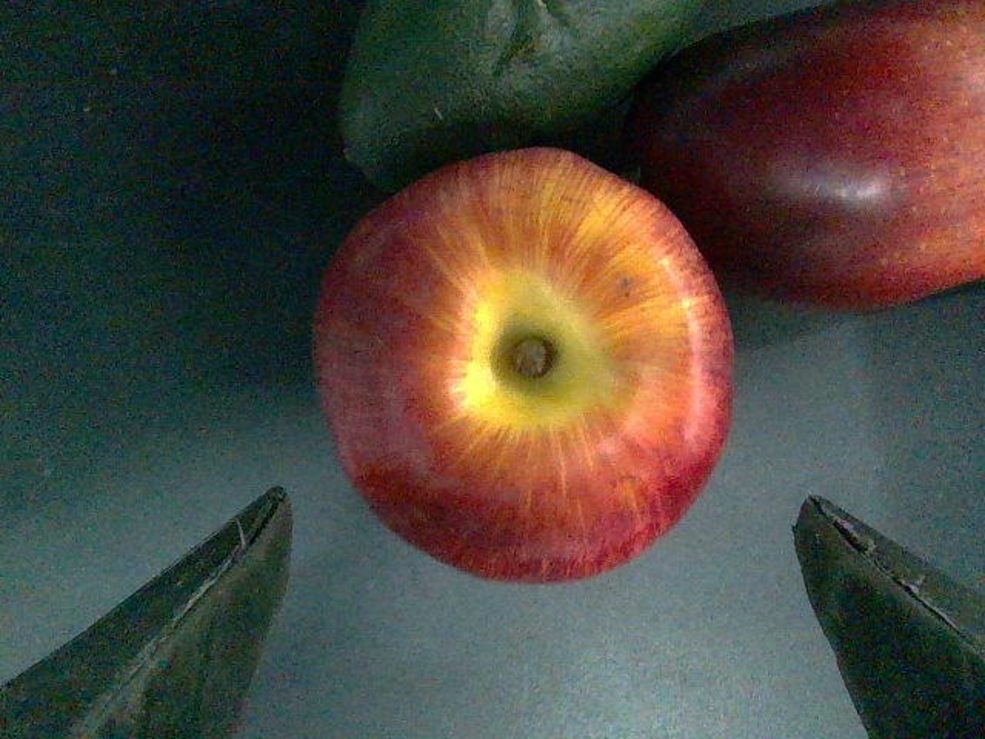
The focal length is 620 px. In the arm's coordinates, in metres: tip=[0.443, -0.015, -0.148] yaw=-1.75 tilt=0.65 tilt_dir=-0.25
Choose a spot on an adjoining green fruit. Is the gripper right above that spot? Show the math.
Adjoining green fruit: pixel (494, 62)
Where the gripper would land: (540, 514)
Offset right in the picture ≈ -0.009 m
Offset up in the picture ≈ 0.083 m
Picture right, in the arm's axes = (cos(yaw), sin(yaw)) = (cos(-1.75), sin(-1.75)) = (-0.178, -0.984)
Picture up, in the arm's axes = (-sin(yaw), cos(yaw)) = (0.984, -0.178)
Move = offset right × picture right + offset up × picture up = -0.009 × (-0.178, -0.984) + 0.083 × (0.984, -0.178) = (0.083, -0.006) m
Goal = tip + move = (0.443, -0.015) + (0.083, -0.006) = (0.526, -0.021) m
Distance to move = √(0.083² + (-0.006)²) = 0.083 m
Lined up (within 0.02 m)? 0.083 ≥ 0.02, so no
